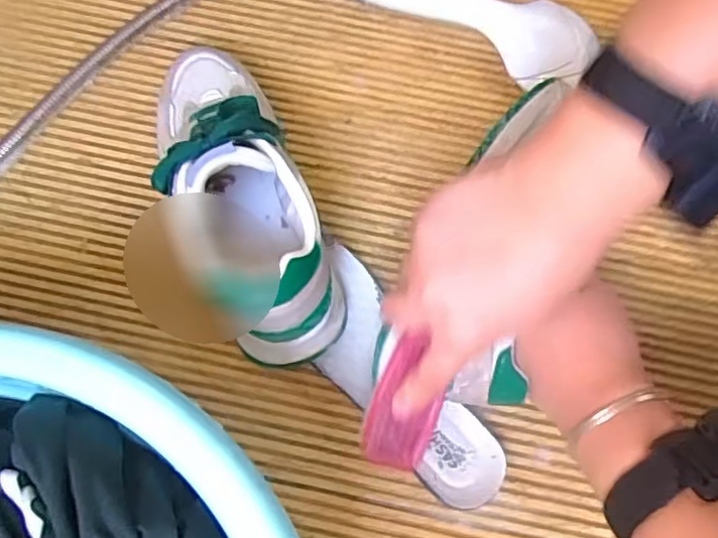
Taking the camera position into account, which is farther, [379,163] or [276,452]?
[379,163]

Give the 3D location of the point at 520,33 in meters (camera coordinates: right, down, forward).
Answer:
(0.130, -0.190, 0.504)

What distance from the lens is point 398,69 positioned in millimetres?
513

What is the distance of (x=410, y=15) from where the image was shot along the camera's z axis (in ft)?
1.687

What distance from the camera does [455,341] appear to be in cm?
31.2

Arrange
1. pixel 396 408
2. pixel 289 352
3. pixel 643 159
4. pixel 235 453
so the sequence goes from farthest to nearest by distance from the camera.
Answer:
pixel 289 352 → pixel 396 408 → pixel 235 453 → pixel 643 159

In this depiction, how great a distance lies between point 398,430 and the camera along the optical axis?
37.4cm

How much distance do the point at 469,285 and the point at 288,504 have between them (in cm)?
22.7

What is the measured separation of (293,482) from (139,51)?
1.165 ft

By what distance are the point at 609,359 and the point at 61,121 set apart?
432 mm

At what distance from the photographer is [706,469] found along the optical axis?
0.291 m

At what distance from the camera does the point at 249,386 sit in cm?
45.2

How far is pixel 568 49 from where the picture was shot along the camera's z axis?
50.2 centimetres

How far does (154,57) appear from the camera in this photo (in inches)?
19.85

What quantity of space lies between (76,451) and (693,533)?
274mm

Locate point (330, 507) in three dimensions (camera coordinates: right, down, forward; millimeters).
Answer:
(-20, 165, 433)

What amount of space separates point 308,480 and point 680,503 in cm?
24.2

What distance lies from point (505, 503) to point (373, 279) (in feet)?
0.599

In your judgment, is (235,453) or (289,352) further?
(289,352)

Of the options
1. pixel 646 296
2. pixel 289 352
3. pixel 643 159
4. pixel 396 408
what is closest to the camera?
pixel 643 159

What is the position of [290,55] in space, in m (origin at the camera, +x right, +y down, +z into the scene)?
(-0.056, -0.175, 0.514)

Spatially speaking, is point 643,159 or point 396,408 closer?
point 643,159

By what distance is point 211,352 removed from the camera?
0.457 meters
